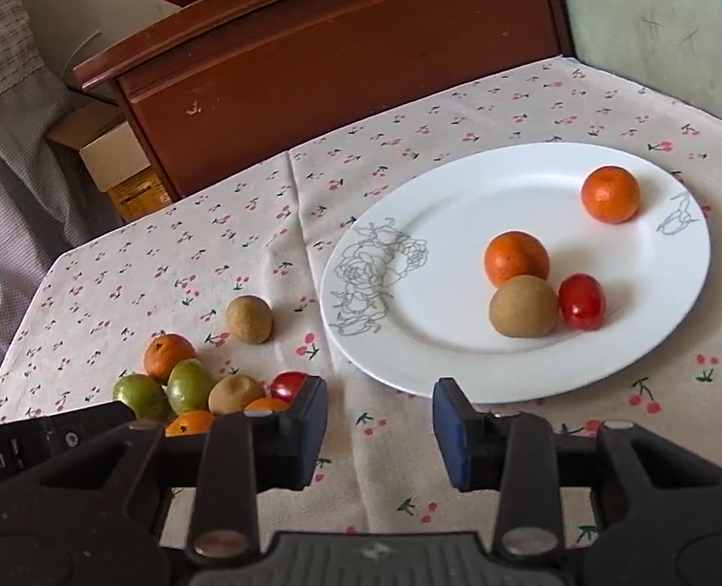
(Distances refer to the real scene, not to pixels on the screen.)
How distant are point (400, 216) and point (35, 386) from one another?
29.7cm

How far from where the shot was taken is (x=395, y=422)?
0.716ft

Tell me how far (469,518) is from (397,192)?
22.2cm

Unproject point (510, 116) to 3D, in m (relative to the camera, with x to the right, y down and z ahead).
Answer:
(0.121, -0.142, 0.395)

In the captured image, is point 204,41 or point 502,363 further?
point 204,41

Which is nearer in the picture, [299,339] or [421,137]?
[299,339]

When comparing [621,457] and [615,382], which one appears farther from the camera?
[615,382]

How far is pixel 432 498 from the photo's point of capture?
0.607 ft

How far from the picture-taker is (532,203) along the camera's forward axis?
0.296 metres

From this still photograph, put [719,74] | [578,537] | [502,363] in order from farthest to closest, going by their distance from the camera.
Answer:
[719,74]
[502,363]
[578,537]

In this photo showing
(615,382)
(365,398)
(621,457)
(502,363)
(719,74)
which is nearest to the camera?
(621,457)

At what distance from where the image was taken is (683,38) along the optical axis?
28.6cm

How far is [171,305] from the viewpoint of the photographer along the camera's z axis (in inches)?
14.00

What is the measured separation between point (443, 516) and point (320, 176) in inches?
12.23

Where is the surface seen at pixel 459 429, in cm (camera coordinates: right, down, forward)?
(1.9, 2.7, 10.1)

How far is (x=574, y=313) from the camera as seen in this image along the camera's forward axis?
0.204 meters

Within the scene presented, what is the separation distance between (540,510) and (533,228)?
0.235 m

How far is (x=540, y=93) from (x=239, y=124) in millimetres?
289

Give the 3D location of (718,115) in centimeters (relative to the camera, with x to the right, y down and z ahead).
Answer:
(24.7, -12.0, 28.5)

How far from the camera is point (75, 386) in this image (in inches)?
12.63

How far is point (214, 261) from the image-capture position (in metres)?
0.381

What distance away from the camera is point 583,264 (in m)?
0.244

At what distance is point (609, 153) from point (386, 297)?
0.540 feet
